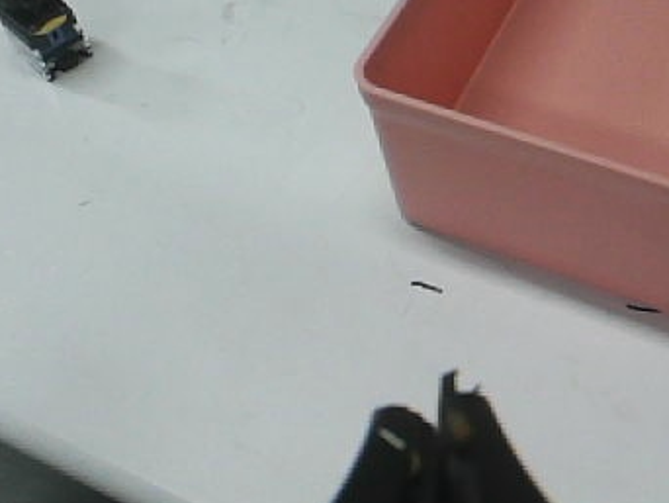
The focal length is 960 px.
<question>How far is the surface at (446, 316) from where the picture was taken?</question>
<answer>approximately 17.1 in</answer>
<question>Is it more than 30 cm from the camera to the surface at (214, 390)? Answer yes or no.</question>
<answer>yes</answer>
